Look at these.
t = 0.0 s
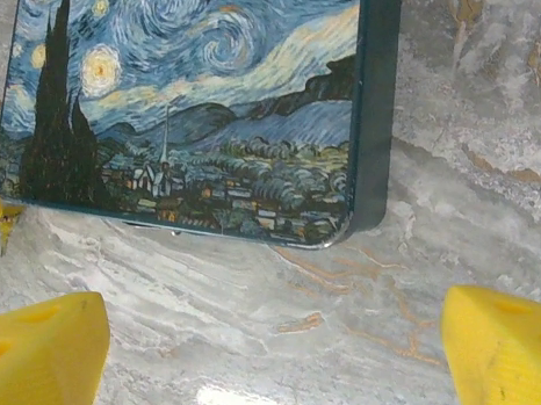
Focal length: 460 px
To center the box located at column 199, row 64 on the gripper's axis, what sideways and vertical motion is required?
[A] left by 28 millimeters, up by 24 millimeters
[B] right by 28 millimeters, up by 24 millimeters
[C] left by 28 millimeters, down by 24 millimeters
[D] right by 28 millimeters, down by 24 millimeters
A
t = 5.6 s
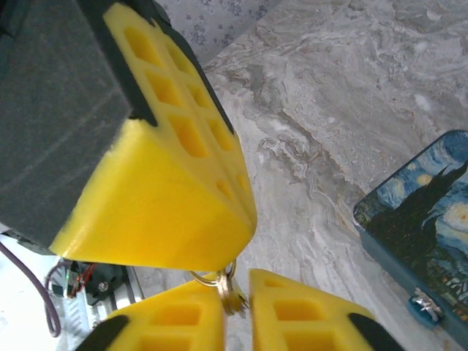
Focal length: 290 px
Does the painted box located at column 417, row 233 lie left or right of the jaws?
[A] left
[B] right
B
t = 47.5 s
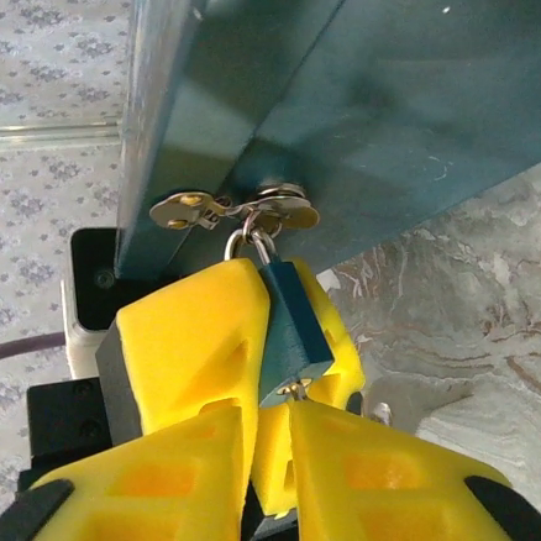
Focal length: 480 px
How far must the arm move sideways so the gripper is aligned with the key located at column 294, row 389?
right by 6 millimeters
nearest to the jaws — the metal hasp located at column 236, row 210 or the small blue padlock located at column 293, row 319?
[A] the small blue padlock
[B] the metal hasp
A
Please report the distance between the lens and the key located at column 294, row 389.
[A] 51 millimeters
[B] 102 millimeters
B
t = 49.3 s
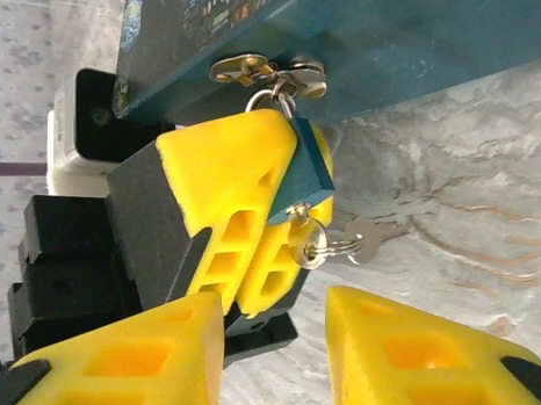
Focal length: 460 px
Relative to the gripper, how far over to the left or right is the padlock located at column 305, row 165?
right by 9 millimeters
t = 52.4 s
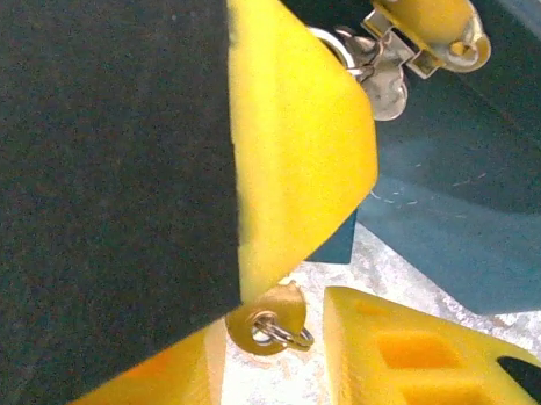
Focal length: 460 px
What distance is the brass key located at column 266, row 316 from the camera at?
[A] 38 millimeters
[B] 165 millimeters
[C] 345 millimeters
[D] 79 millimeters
D
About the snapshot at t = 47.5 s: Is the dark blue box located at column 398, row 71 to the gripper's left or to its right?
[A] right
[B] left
A
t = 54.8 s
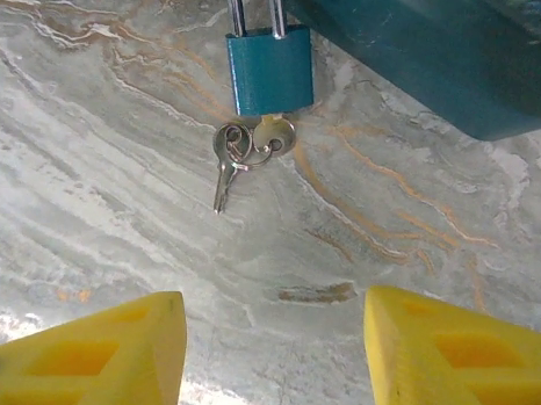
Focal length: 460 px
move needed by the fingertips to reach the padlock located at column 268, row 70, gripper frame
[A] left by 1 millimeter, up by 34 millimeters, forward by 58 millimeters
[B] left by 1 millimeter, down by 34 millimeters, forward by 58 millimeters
A
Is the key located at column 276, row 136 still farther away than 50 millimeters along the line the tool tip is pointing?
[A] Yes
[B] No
A
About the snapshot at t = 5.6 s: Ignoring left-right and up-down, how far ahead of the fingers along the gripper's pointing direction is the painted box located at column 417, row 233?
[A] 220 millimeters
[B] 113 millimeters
B
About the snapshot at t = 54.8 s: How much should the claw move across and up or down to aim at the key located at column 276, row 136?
right by 2 millimeters, up by 9 millimeters
